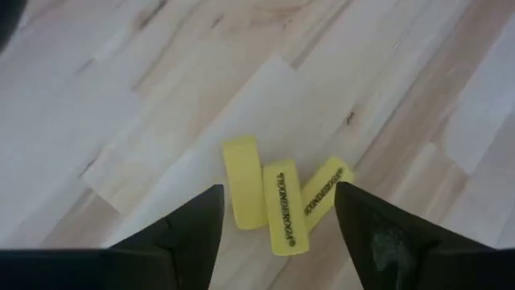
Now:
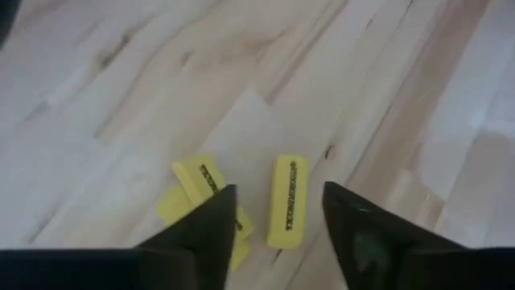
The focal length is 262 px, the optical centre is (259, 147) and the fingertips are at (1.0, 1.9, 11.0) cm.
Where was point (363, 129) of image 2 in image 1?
[387, 99]
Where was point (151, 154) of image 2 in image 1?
[180, 112]
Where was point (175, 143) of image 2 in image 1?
[203, 103]
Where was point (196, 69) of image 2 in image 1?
[226, 33]
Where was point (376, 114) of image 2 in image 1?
[402, 86]
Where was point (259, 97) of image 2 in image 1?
[284, 62]
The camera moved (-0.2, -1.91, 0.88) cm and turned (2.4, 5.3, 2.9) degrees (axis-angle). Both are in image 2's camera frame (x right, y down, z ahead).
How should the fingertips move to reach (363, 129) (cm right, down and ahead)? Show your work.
In image 1: (387, 99)
Lens distortion: small
Without the rotation = (387, 99) rotated by (-2.4, -5.3, -2.9) degrees = (355, 106)
Shift in y = 106 - 129 = -23 px
Pixels from centre = 106 - 147 = -41 px
Depth = (focal length · move down - pixels from centre · move ahead) / shift = (262 · (-1.91) - (-41) · 0.88) / (-23) = (-500.42 - (-36.08)) / (-23) = -464.34 / (-23) = 20.2 cm
Right of the camera = (x - centre x) · depth / focal length = (363 - 259) · 20.2 / 262 = 8.0 cm
Down from the camera = (y - centre y) · depth / focal length = (129 - 147) · 20.2 / 262 = -1.4 cm
Offset = (right, down, depth) - fingertips = (8.0, -1.4, 20.2) - (1.0, 1.9, 11.0) = (7.0, -3.3, 9.2) cm
Would closing now pinch that exact spot? no
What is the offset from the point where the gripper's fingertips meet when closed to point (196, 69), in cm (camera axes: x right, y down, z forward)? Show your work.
In image 1: (226, 33)
Lens distortion: small
Without the rotation = (226, 33) rotated by (-2.4, -5.3, -2.9) degrees = (196, 46)
Shift in y = 46 - 69 = -23 px
Pixels from centre = 46 - 147 = -101 px
Depth = (focal length · move down - pixels from centre · move ahead) / shift = (262 · (-1.91) - (-101) · 0.88) / (-23) = (-500.42 - (-88.88)) / (-23) = -411.54 / (-23) = 17.9 cm
Right of the camera = (x - centre x) · depth / focal length = (196 - 259) · 17.9 / 262 = -4.3 cm
Down from the camera = (y - centre y) · depth / focal length = (69 - 147) · 17.9 / 262 = -5.3 cm
Offset = (right, down, depth) - fingertips = (-4.3, -5.3, 17.9) - (1.0, 1.9, 11.0) = (-5.3, -7.2, 6.9) cm
Would closing now pinch that exact spot? no
